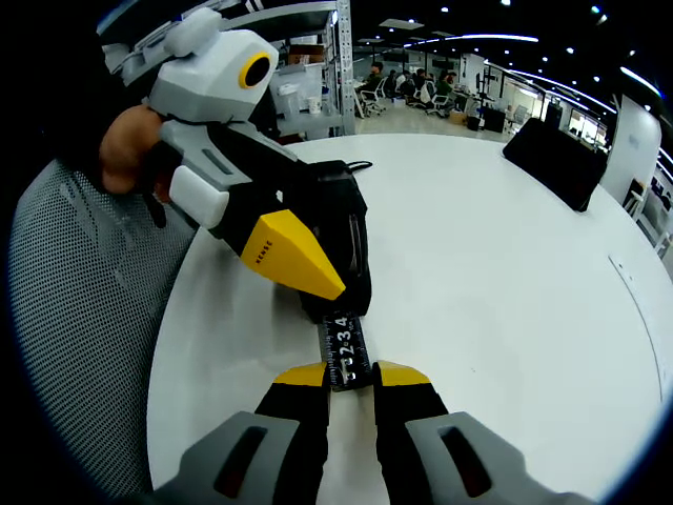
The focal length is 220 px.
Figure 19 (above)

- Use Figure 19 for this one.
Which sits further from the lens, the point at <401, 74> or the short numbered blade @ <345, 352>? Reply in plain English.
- The point at <401, 74> is more distant.
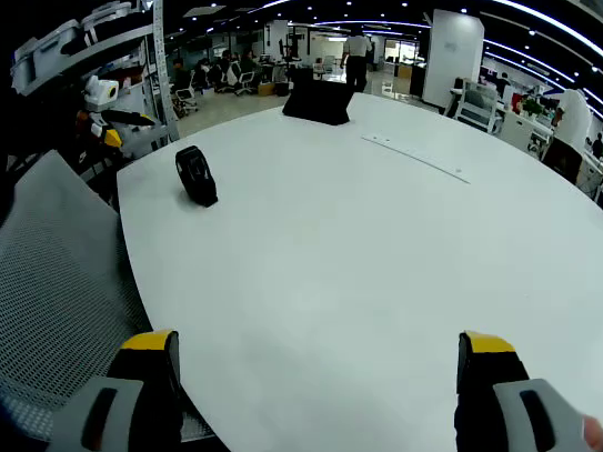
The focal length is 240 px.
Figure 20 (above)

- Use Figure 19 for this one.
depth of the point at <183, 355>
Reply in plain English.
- Its depth is about 12.7 centimeters.
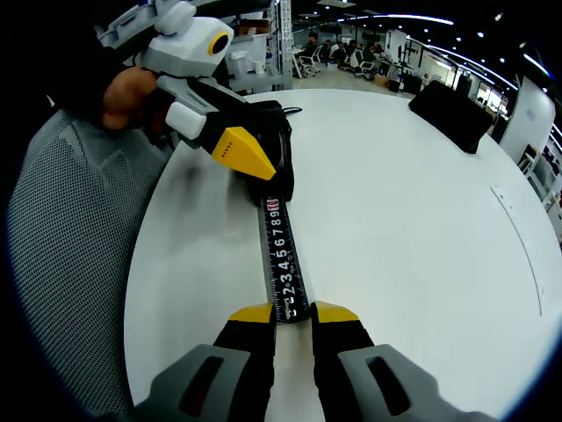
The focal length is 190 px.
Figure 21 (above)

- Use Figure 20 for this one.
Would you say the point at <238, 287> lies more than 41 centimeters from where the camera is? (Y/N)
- N.
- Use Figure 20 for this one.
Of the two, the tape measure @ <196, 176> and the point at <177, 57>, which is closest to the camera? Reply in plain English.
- That's the tape measure @ <196, 176>.
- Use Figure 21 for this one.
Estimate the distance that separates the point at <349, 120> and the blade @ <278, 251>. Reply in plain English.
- Just about 29.4 centimeters.
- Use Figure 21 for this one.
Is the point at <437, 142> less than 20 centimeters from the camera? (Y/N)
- N.
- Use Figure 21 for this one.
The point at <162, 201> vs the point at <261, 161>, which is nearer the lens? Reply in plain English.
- The point at <261, 161>, it seems.
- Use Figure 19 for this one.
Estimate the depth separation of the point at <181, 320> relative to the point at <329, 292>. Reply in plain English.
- By about 4.0 centimeters.
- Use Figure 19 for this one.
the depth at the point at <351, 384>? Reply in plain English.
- Estimated at 10.6 centimeters.
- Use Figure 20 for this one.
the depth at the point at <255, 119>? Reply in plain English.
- The point at <255, 119> sits about 73.3 centimeters away.
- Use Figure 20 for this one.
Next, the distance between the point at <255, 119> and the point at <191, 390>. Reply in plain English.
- I'd say 76.9 centimeters.
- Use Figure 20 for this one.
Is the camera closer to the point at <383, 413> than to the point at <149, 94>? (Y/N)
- Y.
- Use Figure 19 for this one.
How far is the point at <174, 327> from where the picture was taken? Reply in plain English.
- Maybe 14.4 centimeters.
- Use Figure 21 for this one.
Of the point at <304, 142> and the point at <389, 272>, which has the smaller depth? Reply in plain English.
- Closer: the point at <389, 272>
